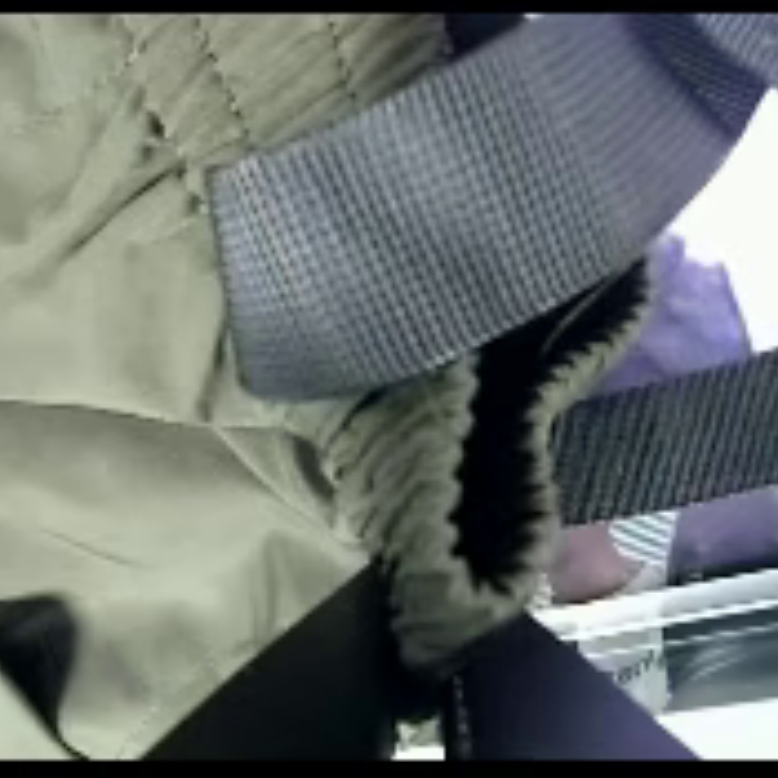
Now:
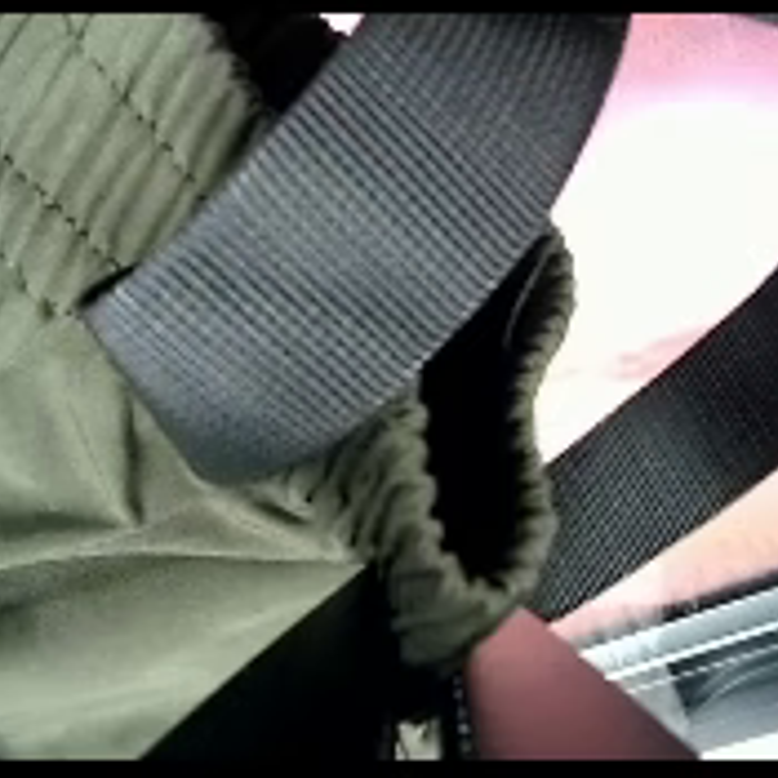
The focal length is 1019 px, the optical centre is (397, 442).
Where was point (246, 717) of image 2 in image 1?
on the gripper
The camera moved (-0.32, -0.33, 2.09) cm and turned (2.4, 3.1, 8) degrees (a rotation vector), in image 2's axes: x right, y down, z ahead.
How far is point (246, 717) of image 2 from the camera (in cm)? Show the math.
In image 1: it moves with the camera, so can't triangulate
Estimated depth: about 10.6 cm
